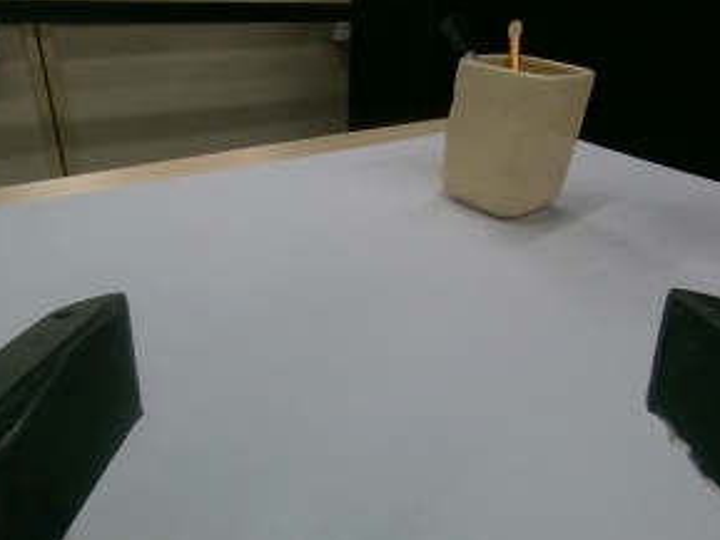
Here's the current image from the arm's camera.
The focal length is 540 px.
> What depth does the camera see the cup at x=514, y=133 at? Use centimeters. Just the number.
39.5
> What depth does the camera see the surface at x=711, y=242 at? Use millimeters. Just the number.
430
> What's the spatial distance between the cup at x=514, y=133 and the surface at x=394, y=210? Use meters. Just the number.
0.105
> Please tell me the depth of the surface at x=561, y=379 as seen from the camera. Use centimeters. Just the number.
26.8
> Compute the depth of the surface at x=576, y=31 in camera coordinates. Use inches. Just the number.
41.9
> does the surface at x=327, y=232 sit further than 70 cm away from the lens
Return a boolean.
false
